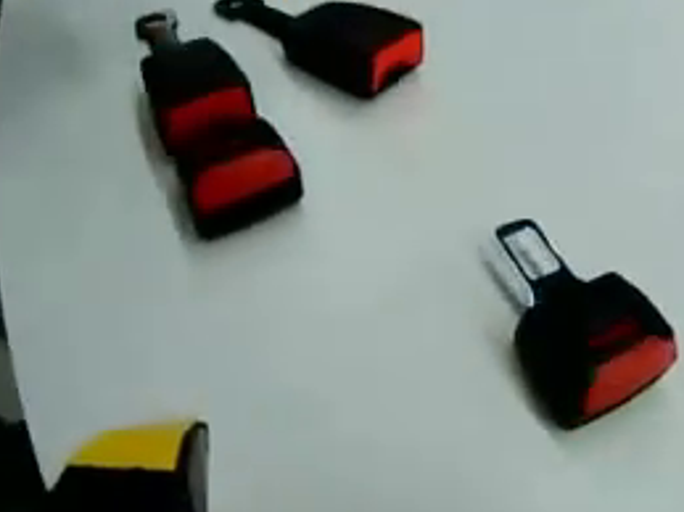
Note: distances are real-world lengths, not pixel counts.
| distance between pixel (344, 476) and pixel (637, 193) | 0.20 m |
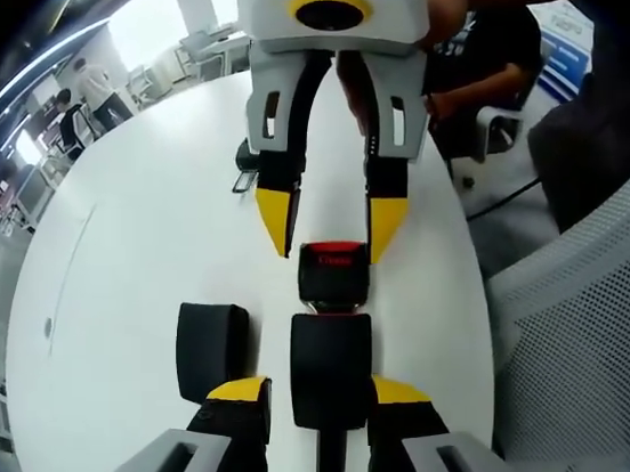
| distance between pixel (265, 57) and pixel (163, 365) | 0.24 m |
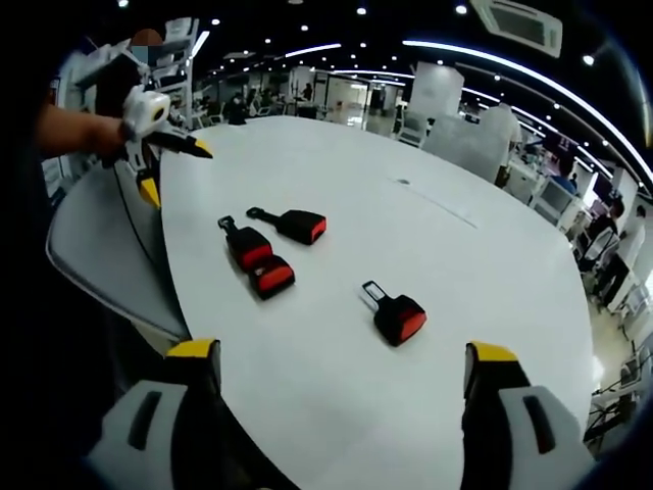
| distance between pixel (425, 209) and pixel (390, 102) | 6.29 m |
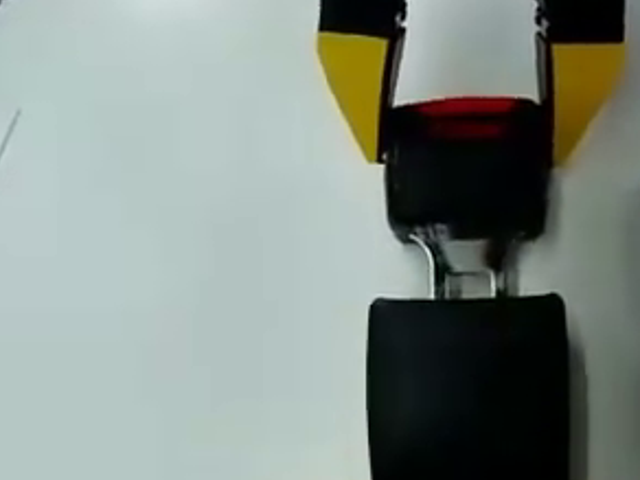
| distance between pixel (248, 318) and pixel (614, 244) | 0.13 m |
